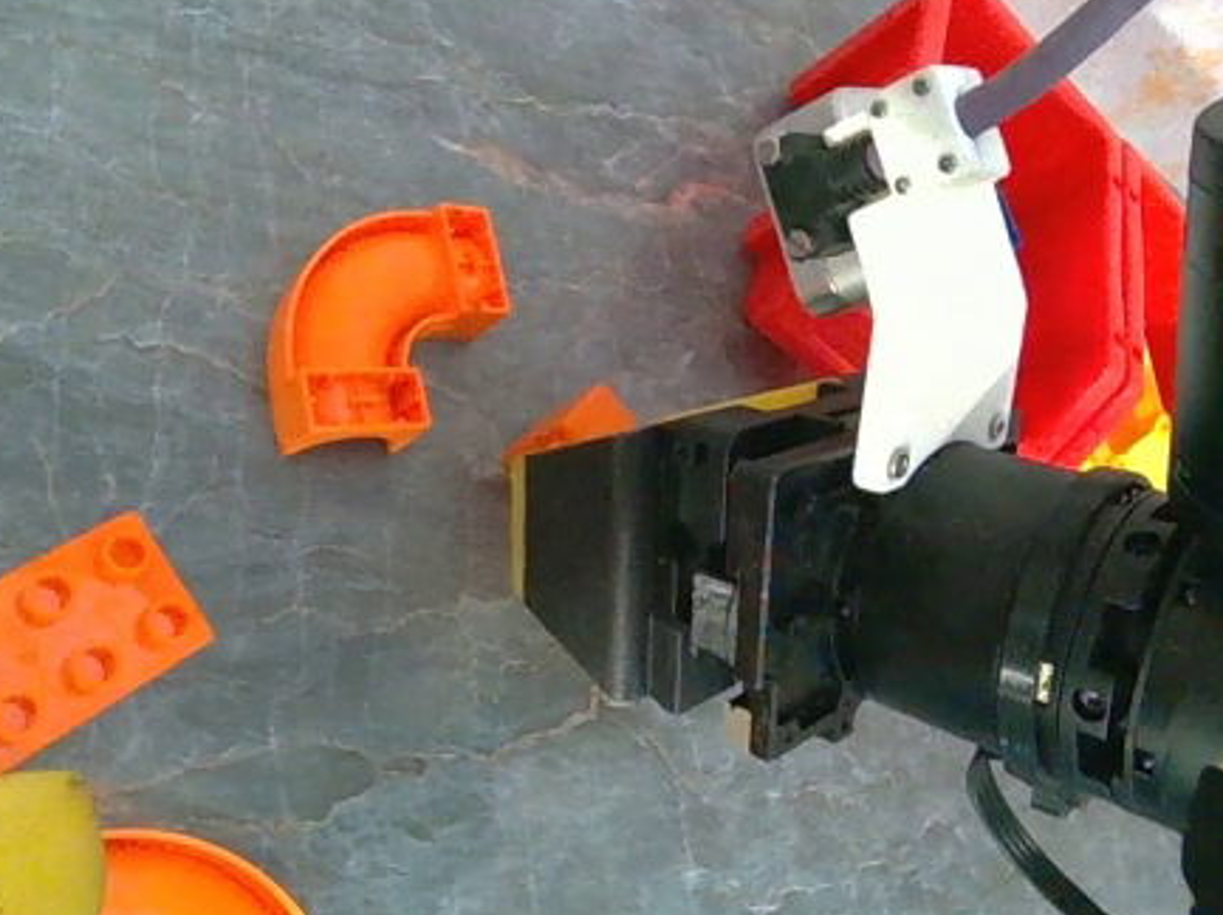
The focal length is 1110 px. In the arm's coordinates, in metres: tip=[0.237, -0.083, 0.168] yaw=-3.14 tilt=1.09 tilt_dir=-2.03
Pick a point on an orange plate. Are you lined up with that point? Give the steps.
Orange plate: at (7, 653)
Spot straight below the gripper: (87, 903)
Error right in the picture ~ -0.025 m
Error up in the picture ~ 0.042 m
Picture right, in the arm's axes = (cos(yaw), sin(yaw)) = (cos(-3.14), sin(-3.14)) = (-1.000, -0.002)
Picture up, in the arm's axes = (-sin(yaw), cos(yaw)) = (0.002, -1.000)
Move = error right * picture right + error up * picture up = -0.025 * (-1.000, -0.002) + 0.042 * (0.002, -1.000) = (0.025, -0.042) m
Goal = tip + move = (0.237, -0.083) + (0.025, -0.042) = (0.262, -0.125) m
Length of the move = sqrt(0.025**2 + (-0.042)**2) = 0.049 m
Lined up (within 0.02 m)? 0.049 >= 0.02, so no
